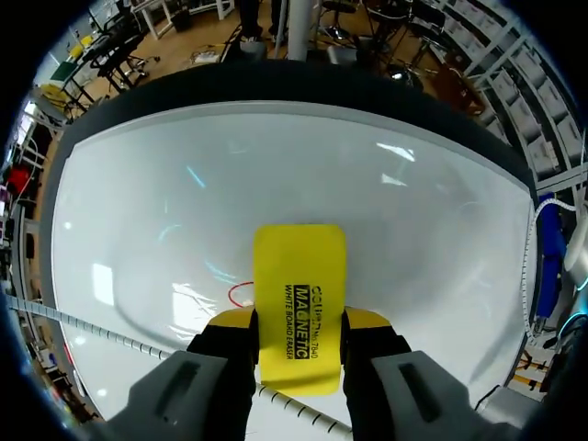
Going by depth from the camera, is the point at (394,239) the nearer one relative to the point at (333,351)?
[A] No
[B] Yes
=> [A]
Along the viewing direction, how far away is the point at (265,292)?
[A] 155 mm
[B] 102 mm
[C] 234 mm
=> [B]
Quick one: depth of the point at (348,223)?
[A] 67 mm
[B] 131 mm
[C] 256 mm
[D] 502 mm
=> [B]
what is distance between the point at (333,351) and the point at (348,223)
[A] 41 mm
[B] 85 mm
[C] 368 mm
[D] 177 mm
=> [B]
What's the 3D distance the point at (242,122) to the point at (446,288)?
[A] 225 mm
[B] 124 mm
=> [A]
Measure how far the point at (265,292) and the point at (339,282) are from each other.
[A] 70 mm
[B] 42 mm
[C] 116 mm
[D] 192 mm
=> [B]
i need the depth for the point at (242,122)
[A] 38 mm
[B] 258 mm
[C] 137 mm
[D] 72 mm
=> [C]
